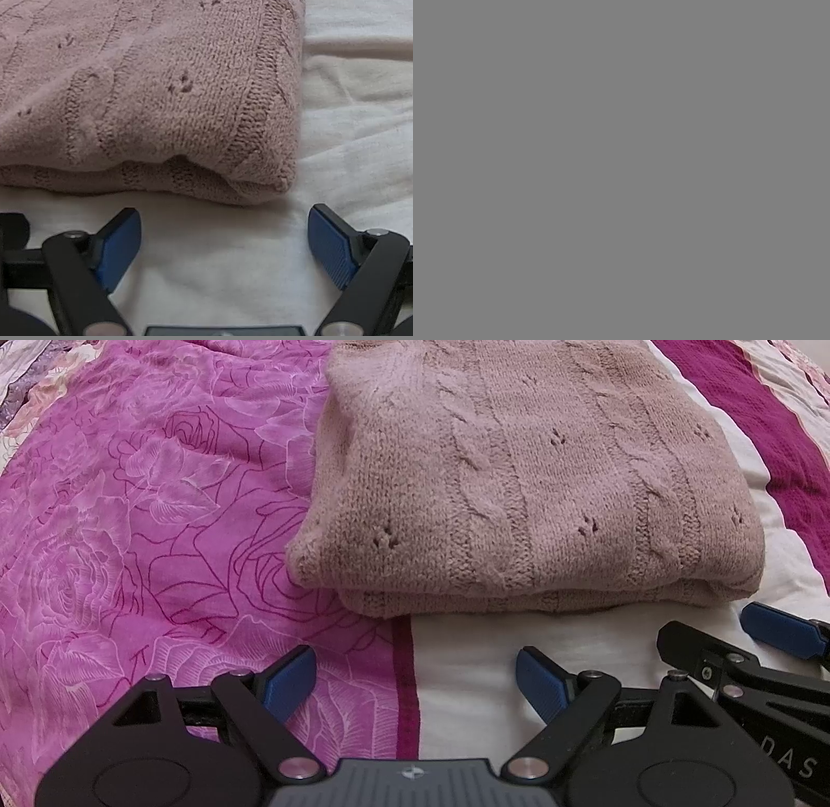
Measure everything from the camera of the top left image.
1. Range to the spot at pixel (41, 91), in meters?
0.171 m
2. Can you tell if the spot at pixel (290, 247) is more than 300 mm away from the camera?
No
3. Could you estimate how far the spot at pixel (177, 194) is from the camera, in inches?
7.0 in
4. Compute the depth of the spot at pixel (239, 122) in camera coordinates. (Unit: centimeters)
13.8 cm
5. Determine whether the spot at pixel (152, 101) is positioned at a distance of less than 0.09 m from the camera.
No
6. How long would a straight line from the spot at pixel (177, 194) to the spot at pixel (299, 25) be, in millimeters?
95 mm
